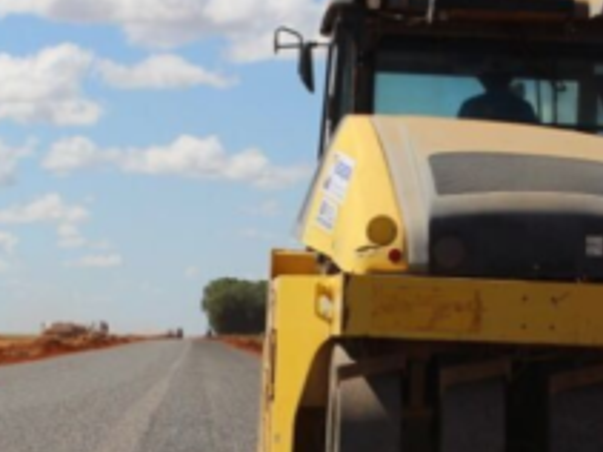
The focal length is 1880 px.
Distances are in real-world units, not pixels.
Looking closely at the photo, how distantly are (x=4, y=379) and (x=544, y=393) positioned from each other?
29577 millimetres

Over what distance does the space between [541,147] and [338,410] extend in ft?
6.42

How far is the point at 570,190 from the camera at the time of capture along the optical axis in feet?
34.2

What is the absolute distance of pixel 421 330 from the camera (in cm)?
995

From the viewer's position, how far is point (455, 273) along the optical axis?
10.2 metres

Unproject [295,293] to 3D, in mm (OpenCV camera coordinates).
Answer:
(-33, 400, 11211)

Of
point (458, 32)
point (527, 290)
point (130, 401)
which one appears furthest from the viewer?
point (130, 401)

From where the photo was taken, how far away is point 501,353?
34.2ft

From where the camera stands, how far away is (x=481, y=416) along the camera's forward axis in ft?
33.6

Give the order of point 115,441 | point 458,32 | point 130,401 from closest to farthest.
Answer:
point 458,32
point 115,441
point 130,401

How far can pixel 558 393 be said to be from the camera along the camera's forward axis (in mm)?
10340

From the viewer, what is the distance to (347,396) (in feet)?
33.7

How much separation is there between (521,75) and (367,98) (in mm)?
1004

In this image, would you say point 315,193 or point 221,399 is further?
point 221,399

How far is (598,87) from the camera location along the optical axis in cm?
1193

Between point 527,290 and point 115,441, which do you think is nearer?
point 527,290

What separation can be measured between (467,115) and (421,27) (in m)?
0.63

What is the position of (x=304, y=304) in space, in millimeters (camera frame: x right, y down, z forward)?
(18, 461, 11027)

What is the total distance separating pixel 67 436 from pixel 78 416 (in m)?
3.93

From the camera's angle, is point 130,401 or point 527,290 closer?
point 527,290

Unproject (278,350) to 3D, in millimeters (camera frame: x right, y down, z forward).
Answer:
(-140, 765, 11578)

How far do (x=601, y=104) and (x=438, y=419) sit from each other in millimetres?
2630

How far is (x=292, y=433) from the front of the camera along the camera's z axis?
11.3 metres
